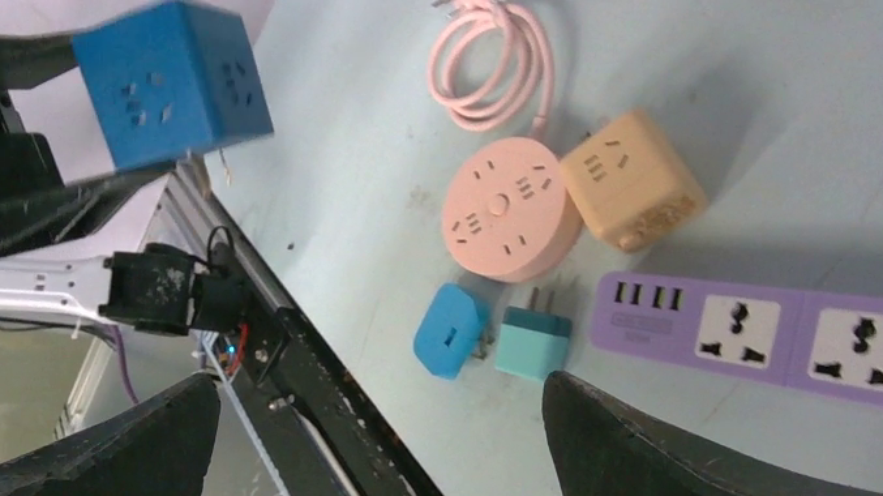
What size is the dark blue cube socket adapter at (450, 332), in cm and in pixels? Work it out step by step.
Physical size ≈ 6.7 cm
Opposite edges: (430, 373), (470, 292)
Size in pixels = √((470 - 430)² + (373 - 292)²) = 90 px
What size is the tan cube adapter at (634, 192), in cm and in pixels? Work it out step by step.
Physical size ≈ 7.2 cm
Opposite edges: (595, 134), (663, 235)
Size in pixels = √((663 - 595)² + (235 - 134)²) = 122 px
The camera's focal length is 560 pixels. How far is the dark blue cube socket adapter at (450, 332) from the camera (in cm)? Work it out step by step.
Distance = focal length × physical size / size in pixels = 560 × 6.7 / 90 = 41.7 cm
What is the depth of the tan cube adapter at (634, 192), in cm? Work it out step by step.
Distance = focal length × physical size / size in pixels = 560 × 7.2 / 122 = 33.0 cm
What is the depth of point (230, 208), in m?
0.710
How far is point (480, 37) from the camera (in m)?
0.466
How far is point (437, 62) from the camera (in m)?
0.496
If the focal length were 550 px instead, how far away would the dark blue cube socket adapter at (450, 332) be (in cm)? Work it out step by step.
Distance = focal length × physical size / size in pixels = 550 × 6.7 / 90 = 40.9 cm
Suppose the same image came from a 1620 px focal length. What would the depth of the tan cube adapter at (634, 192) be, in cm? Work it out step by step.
Distance = focal length × physical size / size in pixels = 1620 × 7.2 / 122 = 95.6 cm
